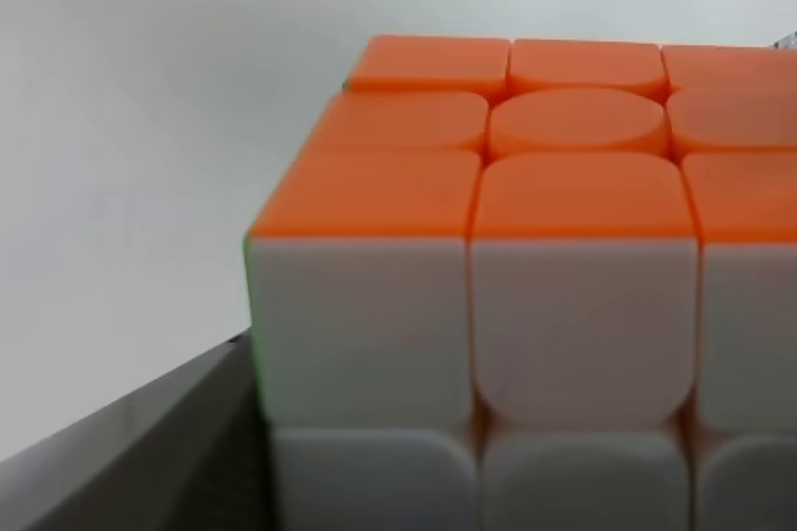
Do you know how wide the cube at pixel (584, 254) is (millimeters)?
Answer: Looks like 17 millimeters.
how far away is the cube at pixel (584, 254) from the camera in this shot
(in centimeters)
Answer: Looks like 8.4 centimeters.
